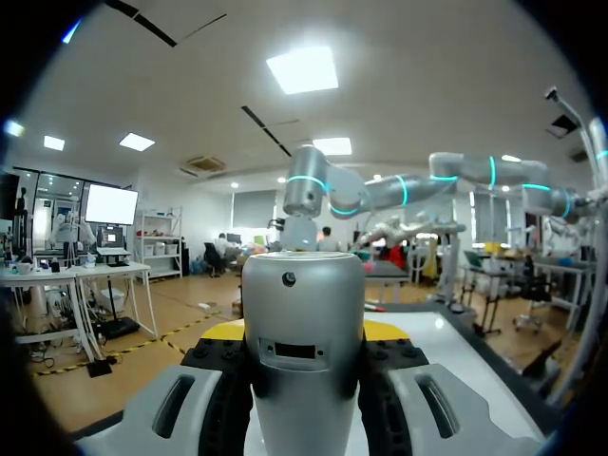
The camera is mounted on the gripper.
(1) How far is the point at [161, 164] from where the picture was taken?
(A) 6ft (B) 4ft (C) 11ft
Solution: (C) 11ft
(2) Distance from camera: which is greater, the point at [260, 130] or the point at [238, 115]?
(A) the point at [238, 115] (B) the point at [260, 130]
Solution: (B) the point at [260, 130]
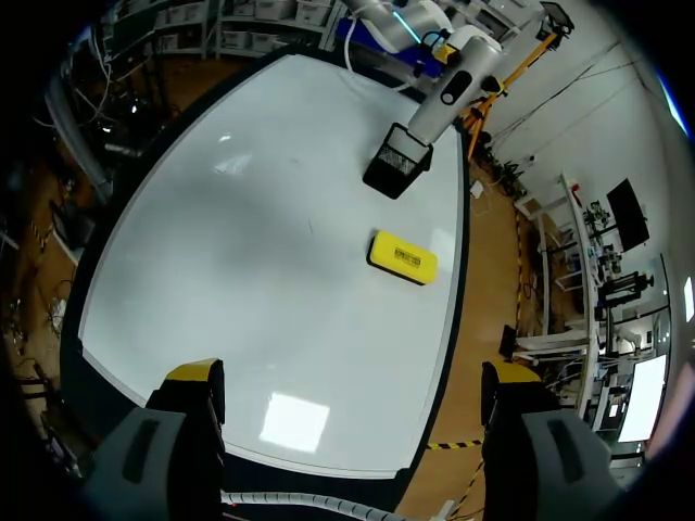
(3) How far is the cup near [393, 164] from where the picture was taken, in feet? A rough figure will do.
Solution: 1ft.
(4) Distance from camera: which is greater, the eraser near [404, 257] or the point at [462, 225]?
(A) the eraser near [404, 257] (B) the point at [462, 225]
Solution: (B) the point at [462, 225]
